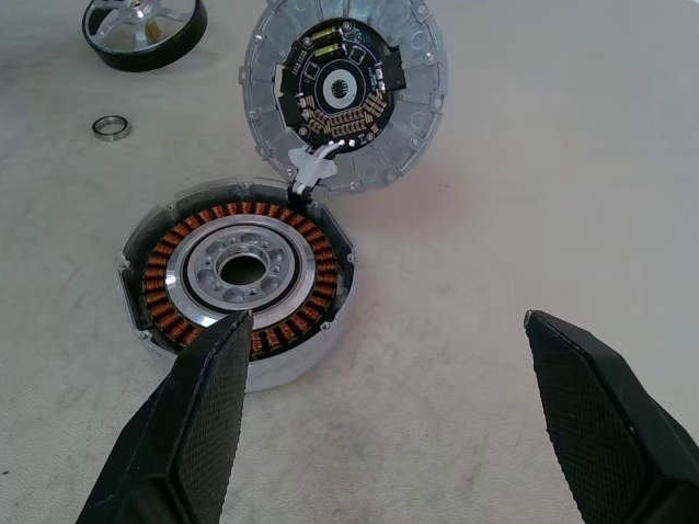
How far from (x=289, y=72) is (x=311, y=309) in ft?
0.321

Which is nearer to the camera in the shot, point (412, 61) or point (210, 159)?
point (412, 61)

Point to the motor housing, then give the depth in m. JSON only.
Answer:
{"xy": [240, 281], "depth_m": 0.168}

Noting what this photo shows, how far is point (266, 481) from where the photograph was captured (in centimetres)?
13.8

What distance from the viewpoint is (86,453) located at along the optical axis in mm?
138

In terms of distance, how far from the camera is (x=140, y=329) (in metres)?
0.141

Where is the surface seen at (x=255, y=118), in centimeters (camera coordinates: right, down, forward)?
(-4.0, -6.1, 18.3)

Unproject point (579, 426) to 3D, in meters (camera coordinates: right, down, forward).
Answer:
(0.043, 0.031, 0.080)

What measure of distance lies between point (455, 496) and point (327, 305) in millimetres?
75

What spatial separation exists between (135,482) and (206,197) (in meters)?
0.141

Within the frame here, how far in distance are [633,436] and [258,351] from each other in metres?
0.108

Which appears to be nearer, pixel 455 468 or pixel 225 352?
pixel 225 352

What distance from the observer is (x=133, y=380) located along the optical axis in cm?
15.4

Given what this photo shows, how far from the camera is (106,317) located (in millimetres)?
169

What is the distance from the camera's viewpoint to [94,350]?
0.524 feet

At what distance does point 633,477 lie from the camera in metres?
0.064

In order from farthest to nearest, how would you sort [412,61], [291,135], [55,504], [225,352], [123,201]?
1. [123,201]
2. [291,135]
3. [412,61]
4. [55,504]
5. [225,352]

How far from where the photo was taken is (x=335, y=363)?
166 mm
